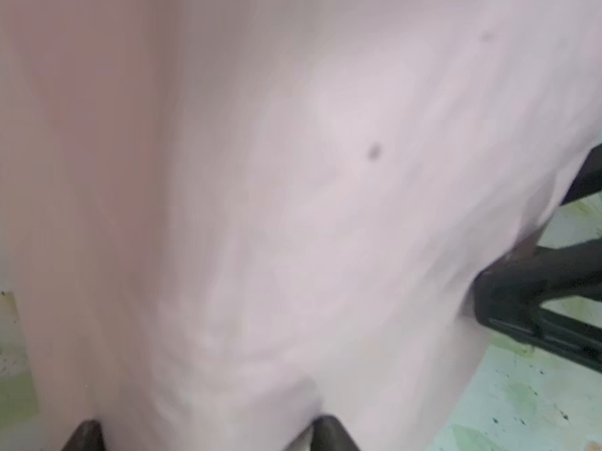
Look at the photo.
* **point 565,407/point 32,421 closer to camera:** point 32,421
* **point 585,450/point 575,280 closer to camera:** point 575,280
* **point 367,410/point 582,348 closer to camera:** point 367,410
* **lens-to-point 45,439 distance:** 15.9 cm
